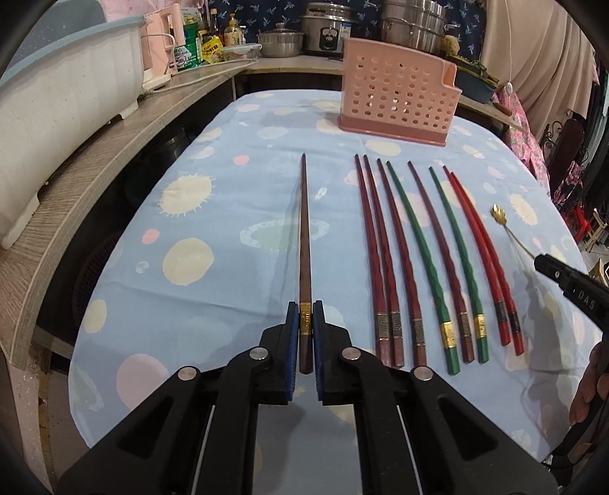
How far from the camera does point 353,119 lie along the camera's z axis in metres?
0.306

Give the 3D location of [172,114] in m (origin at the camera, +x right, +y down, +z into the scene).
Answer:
(-0.192, -0.192, 0.259)

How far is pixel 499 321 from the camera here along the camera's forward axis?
0.141 meters

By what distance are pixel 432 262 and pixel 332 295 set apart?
0.094m

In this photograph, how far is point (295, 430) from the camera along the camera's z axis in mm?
107

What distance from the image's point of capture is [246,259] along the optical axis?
18.0cm

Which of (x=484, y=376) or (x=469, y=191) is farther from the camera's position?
(x=469, y=191)

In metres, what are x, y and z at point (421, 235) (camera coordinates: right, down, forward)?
(0.106, -0.011, 0.194)

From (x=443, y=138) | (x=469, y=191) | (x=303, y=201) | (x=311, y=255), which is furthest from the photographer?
(x=443, y=138)

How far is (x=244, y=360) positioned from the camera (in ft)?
0.224

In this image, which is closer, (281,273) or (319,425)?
(319,425)

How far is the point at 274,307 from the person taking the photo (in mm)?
157

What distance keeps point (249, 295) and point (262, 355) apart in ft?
0.310

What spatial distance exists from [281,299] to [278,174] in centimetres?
14.3

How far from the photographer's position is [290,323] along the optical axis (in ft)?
0.322

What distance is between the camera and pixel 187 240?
0.628 feet

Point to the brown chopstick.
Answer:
(305, 244)

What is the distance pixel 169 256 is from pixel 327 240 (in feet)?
0.456

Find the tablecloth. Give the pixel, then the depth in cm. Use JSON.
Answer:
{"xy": [228, 198], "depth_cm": 22.3}
